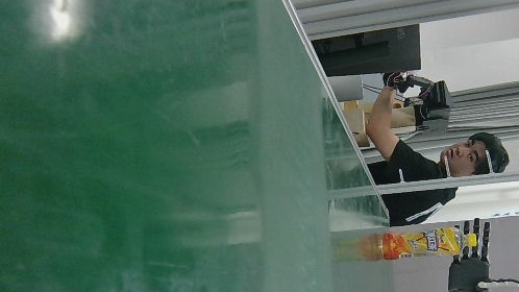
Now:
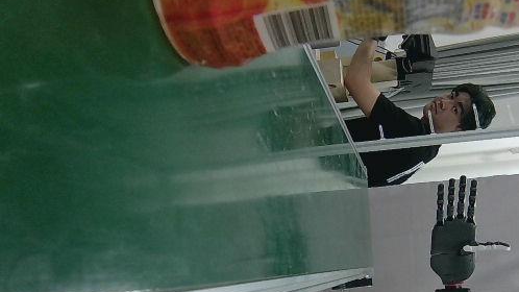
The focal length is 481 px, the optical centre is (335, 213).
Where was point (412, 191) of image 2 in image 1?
[430, 230]
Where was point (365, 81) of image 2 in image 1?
[385, 130]
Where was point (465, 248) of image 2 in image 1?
[480, 285]
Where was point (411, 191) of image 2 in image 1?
[429, 230]
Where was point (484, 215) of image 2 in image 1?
[497, 253]
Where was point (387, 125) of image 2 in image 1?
[406, 169]
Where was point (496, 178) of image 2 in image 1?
[509, 219]
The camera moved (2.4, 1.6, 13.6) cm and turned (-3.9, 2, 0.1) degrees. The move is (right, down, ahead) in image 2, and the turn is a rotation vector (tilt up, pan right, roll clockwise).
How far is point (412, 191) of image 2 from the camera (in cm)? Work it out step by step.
In image 1: (430, 230)
Lens distortion: small
Without the rotation = (430, 230) rotated by (3.9, -2, -0.1) degrees = (413, 197)
Shift in y = 197 - 191 = 6 px, too small to triangulate
Estimated depth: about 162.2 cm
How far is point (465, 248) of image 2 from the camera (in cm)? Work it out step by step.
In image 1: (480, 285)
Lens distortion: small
Without the rotation = (480, 285) rotated by (3.9, -2, -0.1) degrees = (461, 251)
Shift in x = 461 - 465 = -4 px, too small to triangulate
Estimated depth: about 116.3 cm
